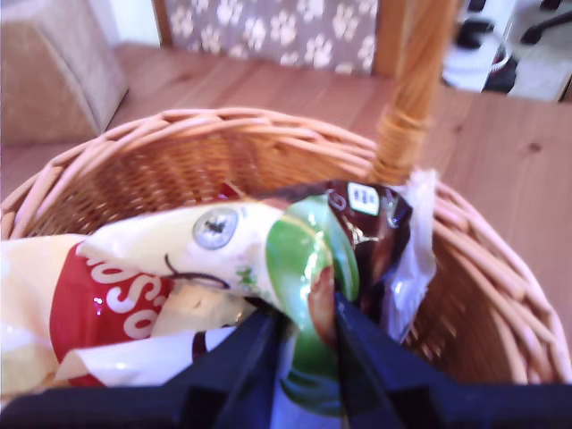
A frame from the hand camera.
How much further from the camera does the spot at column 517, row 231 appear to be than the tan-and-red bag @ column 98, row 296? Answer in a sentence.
The depth gap between the tan-and-red bag @ column 98, row 296 and the farther spot at column 517, row 231 is 15.0 cm.
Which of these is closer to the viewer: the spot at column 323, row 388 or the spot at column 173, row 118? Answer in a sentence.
Comparing how far the spot at column 323, row 388 and the spot at column 173, row 118 are from the camera, the nearer is the spot at column 323, row 388.
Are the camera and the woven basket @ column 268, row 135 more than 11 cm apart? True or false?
true
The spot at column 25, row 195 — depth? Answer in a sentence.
Seen from the camera, the spot at column 25, row 195 lies at a depth of 18.1 cm.
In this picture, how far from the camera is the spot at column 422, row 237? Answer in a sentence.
The spot at column 422, row 237 appears at a camera distance of 13.4 cm.
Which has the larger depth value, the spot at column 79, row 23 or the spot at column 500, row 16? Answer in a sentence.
When the spot at column 79, row 23 and the spot at column 500, row 16 are compared by camera distance, the farther is the spot at column 500, row 16.
